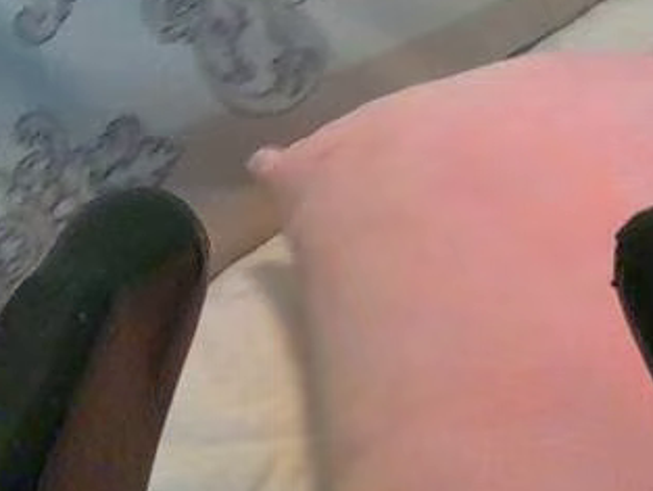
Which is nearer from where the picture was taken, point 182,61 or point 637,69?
point 637,69

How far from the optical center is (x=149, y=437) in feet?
0.293

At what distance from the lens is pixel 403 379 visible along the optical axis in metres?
0.312

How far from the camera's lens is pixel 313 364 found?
365mm

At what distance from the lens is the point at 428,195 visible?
0.368m

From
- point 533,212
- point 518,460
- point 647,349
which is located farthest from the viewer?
point 533,212

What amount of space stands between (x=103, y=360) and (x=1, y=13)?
386mm

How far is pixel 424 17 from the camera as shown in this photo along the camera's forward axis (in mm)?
660

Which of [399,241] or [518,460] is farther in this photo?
[399,241]

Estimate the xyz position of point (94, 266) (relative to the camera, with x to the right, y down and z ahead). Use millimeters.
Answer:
(-22, 2, 82)

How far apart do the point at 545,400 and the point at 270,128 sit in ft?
1.033

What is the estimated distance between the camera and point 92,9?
446 mm

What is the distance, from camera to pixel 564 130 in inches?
14.12

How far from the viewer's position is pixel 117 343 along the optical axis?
0.076 m

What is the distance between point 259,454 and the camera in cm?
41.1

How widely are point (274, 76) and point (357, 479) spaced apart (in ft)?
1.004

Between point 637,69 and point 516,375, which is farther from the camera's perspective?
point 637,69

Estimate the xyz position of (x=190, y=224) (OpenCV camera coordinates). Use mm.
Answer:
(-16, -3, 102)

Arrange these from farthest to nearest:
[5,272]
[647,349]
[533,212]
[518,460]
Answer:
1. [5,272]
2. [533,212]
3. [518,460]
4. [647,349]

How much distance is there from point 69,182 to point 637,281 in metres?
0.373

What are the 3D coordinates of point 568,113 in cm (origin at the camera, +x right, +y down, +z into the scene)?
(10.6, -5.7, 36.7)

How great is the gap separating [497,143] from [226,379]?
7.25 inches
